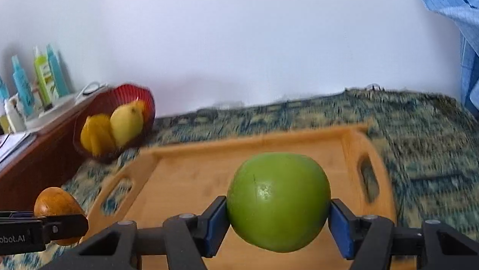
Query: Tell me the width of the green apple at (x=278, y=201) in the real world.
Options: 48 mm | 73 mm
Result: 48 mm
